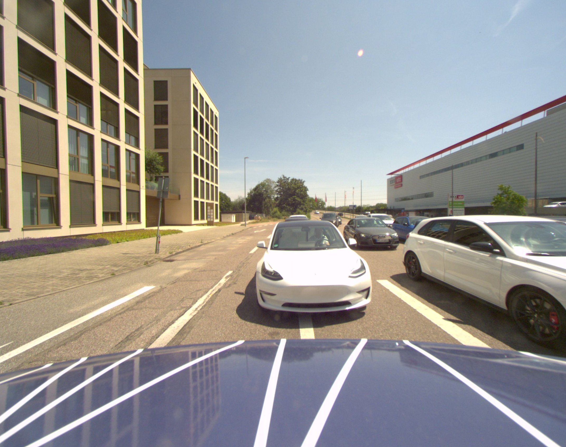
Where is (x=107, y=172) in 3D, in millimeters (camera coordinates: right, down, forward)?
(-13937, -4067, 18885)

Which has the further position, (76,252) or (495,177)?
(495,177)

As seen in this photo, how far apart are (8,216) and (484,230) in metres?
18.9

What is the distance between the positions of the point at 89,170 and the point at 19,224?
20.0ft

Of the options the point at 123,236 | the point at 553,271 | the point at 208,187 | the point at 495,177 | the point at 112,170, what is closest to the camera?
the point at 553,271

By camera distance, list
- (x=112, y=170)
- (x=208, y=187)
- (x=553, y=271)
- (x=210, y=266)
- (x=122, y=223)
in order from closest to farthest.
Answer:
(x=553, y=271) → (x=210, y=266) → (x=122, y=223) → (x=112, y=170) → (x=208, y=187)

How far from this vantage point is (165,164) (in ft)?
115

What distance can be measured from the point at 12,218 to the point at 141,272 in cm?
979

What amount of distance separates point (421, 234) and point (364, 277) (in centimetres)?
245

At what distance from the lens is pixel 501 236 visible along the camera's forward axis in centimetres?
359

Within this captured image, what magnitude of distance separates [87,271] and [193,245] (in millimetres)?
6549

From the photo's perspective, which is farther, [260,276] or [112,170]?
[112,170]

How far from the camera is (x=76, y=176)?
15.9m

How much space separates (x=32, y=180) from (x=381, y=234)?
1890 centimetres

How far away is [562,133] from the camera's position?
57.7 m

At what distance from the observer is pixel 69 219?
50.4 ft

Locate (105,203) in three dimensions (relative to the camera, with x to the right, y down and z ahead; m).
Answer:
(-13.79, -1.56, 18.59)

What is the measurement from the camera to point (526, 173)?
219 ft

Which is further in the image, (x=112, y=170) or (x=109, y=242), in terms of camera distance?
(x=112, y=170)

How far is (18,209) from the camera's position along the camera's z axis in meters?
12.4

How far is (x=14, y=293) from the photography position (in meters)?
5.77

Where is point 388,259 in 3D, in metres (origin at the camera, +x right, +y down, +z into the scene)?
(3.89, 1.30, 8.79)

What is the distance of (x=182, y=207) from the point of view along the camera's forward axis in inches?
1387
